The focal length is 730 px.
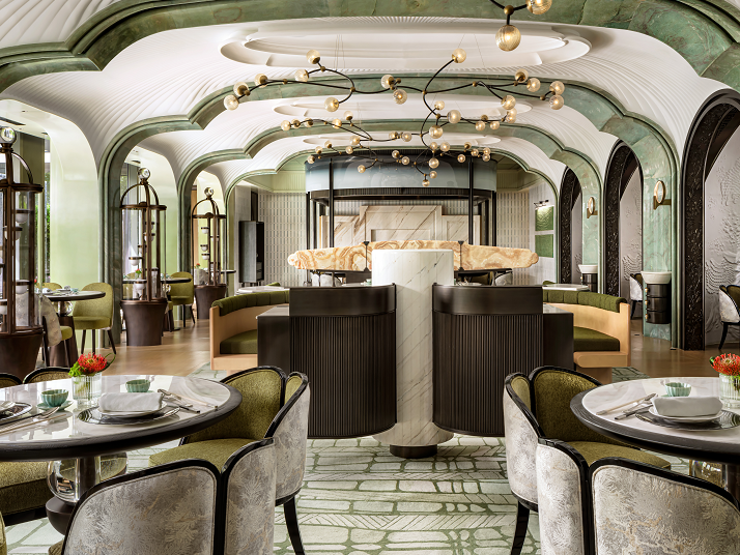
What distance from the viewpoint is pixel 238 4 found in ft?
19.5

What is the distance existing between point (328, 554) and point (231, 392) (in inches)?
41.5

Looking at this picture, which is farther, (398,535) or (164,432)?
(398,535)

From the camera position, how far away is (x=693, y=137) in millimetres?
9201

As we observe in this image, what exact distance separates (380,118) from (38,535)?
33.6ft

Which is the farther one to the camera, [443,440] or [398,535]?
[443,440]

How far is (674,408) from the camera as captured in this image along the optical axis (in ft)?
7.61

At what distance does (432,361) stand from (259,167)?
14.1m

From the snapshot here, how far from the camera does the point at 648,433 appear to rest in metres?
2.19

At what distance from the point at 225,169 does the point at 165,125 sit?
25.3ft

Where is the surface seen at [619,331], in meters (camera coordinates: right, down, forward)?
(2.53, 0.54, 7.31)

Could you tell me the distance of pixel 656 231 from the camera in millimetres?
10465

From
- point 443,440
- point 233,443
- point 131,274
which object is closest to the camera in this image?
point 233,443

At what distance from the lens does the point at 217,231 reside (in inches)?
612

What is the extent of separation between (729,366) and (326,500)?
7.84 feet

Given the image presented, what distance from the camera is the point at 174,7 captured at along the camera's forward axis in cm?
611

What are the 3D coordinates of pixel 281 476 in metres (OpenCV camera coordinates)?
(-0.35, 0.80, 3.01)

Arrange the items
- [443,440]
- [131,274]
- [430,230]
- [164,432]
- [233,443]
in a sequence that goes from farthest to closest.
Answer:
[430,230] → [131,274] → [443,440] → [233,443] → [164,432]

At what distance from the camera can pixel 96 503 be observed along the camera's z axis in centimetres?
199

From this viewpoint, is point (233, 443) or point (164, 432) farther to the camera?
point (233, 443)

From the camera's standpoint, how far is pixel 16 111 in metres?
9.25

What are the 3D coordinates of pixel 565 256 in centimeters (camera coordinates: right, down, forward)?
(464, -52, 1703)

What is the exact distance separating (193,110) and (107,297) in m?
2.83
